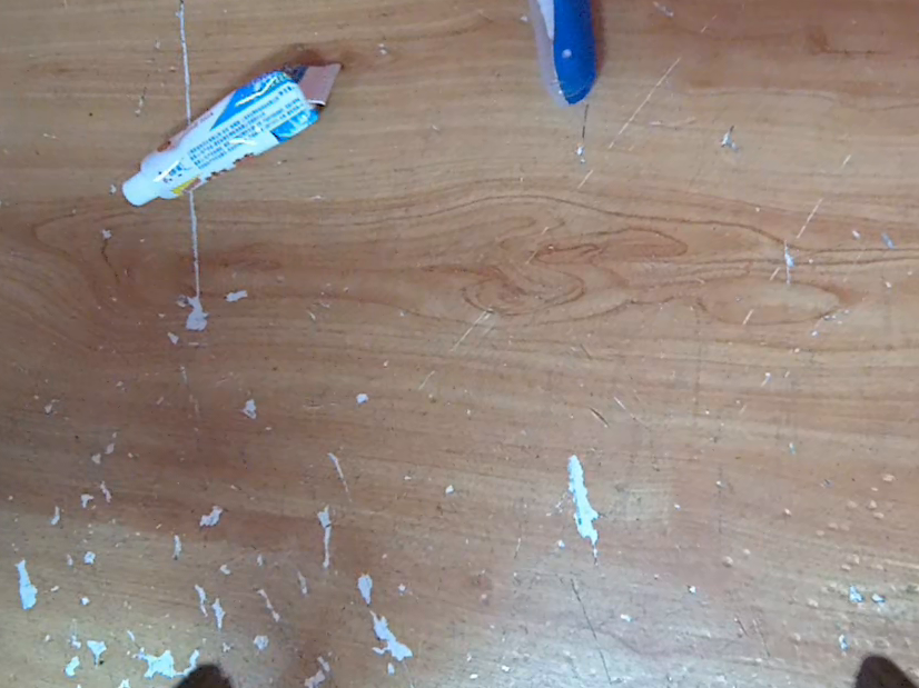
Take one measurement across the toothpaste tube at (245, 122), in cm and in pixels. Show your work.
Actual size ≈ 10.2 cm
Edges: (122, 191), (338, 72)
Size in the image = √((338 - 122)² + (191 - 72)²) = 247 px
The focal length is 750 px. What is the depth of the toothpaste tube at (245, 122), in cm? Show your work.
Distance from the camera = focal length × actual size / size in the image = 750 × 10.2 / 247 = 31.0 cm
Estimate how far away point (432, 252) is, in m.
0.281
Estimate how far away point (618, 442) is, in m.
0.259
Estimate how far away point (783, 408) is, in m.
0.244
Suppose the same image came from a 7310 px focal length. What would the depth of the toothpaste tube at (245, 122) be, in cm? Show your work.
Distance from the camera = focal length × actual size / size in the image = 7310 × 10.2 / 247 = 301.9 cm
